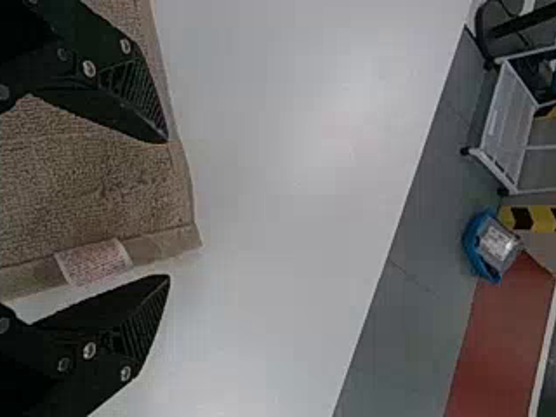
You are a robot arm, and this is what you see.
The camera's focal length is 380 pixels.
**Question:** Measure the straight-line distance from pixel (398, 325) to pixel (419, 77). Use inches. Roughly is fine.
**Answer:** 53 inches

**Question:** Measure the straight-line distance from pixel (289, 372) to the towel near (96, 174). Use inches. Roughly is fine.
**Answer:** 7 inches

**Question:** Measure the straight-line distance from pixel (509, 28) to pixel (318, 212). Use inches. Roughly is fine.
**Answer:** 79 inches

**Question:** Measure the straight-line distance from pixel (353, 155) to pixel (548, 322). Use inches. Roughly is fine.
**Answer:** 102 inches

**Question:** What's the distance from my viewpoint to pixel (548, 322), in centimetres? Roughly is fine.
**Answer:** 218 centimetres

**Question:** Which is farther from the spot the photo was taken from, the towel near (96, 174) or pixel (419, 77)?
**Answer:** pixel (419, 77)

